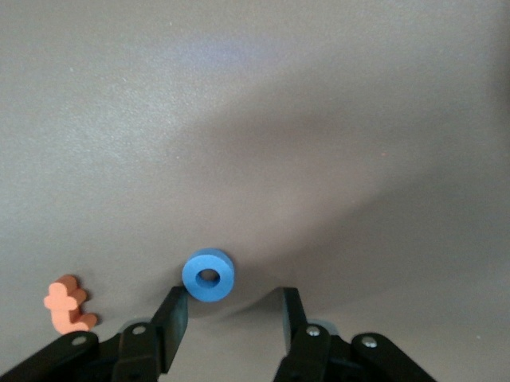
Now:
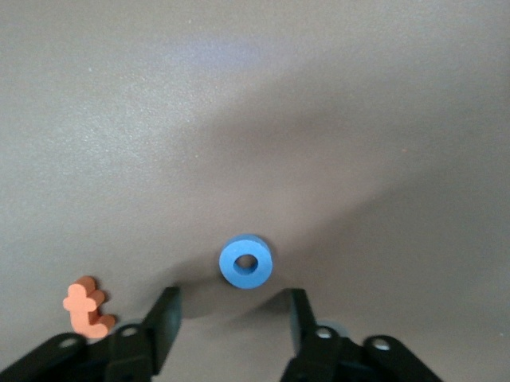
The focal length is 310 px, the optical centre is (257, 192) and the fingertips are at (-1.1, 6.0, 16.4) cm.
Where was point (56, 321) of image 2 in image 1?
[37, 319]
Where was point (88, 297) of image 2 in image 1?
[69, 295]
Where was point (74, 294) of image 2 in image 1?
[55, 292]
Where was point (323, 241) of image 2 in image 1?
[316, 242]
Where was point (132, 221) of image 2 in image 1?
[114, 221]
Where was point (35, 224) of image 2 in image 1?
[16, 222]
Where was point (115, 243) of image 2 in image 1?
[96, 243]
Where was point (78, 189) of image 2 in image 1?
[60, 188]
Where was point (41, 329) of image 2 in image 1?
[21, 327]
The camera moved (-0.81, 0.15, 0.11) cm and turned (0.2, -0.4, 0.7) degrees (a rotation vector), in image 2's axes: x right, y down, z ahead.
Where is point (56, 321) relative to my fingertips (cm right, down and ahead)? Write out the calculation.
In image 1: (37, 319)
Lens distortion: small
With the camera's turn undone = (37, 319) rotated by (-0.2, 0.4, -0.7) degrees = (41, 322)
Parallax in x = 41 - 56 = -15 px
Pixels from centre = 41 - 257 = -216 px
Depth = (focal length × move right - pixels from centre × move ahead) / parallax = (310 × (-0.81) - (-216) × 0.11) / (-15) = (-251.1 - (-23.76)) / (-15) = -227.34 / (-15) = 15.2 cm
Right of the camera ≈ -10.0 cm
Down from the camera ≈ 6.4 cm
Offset = (right, down, depth) - fingertips = (-10.0, 6.4, 15.2) - (-1.1, 6.0, 16.4) = (-8.9, 0.4, -1.2) cm
Would the fingertips close on that exact spot? no
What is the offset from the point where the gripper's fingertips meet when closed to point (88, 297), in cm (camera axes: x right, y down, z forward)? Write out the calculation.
In image 1: (69, 295)
Lens distortion: small
With the camera's turn undone = (69, 295) rotated by (-0.2, 0.4, -0.7) degrees = (73, 298)
Parallax in x = 73 - 88 = -15 px
Pixels from centre = 73 - 257 = -184 px
Depth = (focal length × move right - pixels from centre × move ahead) / parallax = (310 × (-0.81) - (-184) × 0.11) / (-15) = (-251.1 - (-20.24)) / (-15) = -230.86 / (-15) = 15.4 cm
Right of the camera = (x - centre x) × depth / focal length = (88 - 257) × 15.4 / 310 = -8.4 cm
Down from the camera = (y - centre y) × depth / focal length = (297 - 192) × 15.4 / 310 = 5.2 cm
Offset = (right, down, depth) - fingertips = (-8.4, 5.2, 15.4) - (-1.1, 6.0, 16.4) = (-7.3, -0.8, -1.0) cm
Would the fingertips close on that exact spot? no
